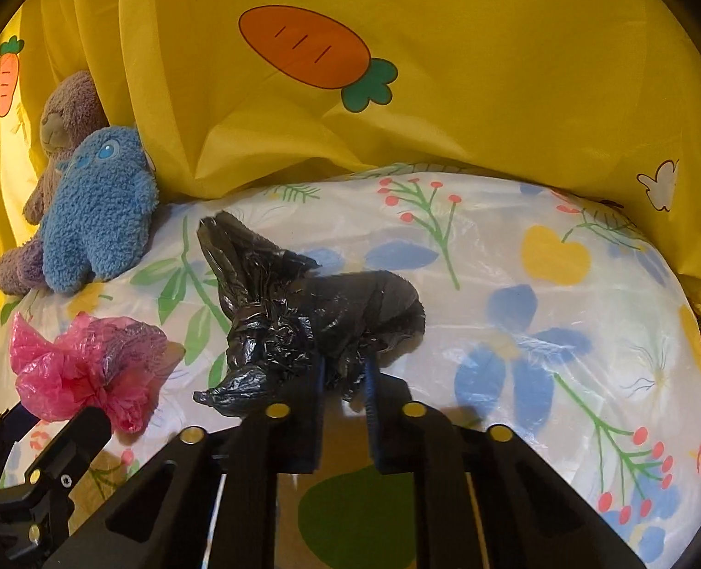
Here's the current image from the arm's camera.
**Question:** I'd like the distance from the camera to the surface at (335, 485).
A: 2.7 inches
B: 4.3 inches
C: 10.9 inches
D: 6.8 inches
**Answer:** B

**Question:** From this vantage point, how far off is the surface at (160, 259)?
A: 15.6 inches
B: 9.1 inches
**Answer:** B

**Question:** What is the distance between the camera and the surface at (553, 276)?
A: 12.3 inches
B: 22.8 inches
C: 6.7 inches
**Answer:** C

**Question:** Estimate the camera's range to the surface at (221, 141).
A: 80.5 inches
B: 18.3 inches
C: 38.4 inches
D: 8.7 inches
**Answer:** D

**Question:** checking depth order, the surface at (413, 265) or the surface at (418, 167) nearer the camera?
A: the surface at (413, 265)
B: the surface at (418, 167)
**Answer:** A

